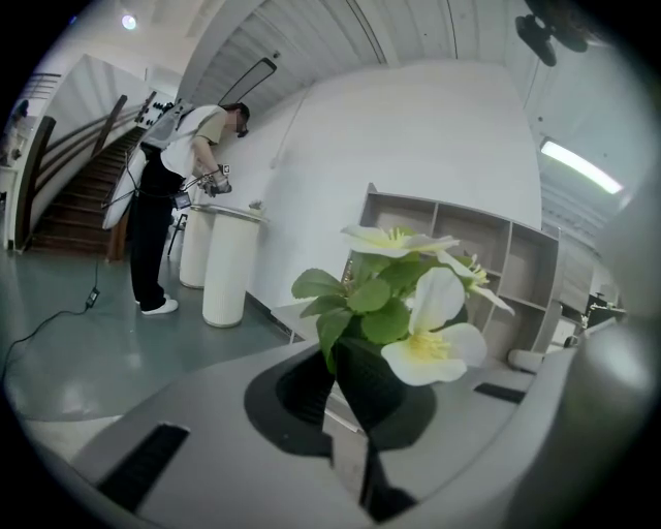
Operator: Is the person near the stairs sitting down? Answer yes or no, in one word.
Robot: No
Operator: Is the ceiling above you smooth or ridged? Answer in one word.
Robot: Ridged
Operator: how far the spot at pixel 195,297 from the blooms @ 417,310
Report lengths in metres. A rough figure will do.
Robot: 1.57
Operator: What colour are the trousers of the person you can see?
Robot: The person's trousers are black.
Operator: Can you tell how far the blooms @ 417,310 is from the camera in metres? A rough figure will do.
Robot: 0.08
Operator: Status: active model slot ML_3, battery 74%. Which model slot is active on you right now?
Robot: Model slot ML_3
